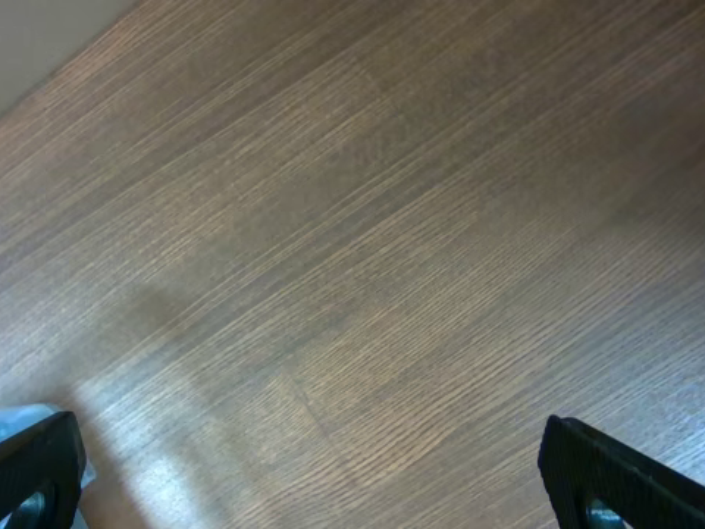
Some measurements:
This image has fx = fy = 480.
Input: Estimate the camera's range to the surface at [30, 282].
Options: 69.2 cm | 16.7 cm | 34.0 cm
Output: 34.0 cm
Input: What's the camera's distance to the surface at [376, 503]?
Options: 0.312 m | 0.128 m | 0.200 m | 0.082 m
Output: 0.312 m
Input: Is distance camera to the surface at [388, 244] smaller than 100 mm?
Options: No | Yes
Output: No
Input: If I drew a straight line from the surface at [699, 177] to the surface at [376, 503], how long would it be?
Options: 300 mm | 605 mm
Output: 300 mm
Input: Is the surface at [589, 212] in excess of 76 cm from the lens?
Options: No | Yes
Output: No
